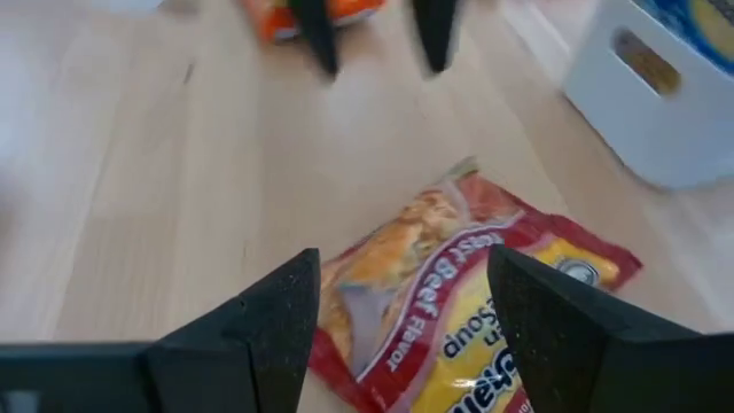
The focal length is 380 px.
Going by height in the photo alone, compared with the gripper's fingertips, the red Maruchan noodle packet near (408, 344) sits lower.
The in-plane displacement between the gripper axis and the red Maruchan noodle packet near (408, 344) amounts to 0.3 in right and 1.9 in down.
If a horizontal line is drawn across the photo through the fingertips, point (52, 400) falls below it.
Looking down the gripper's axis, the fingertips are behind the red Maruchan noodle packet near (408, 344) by 1.0 in.
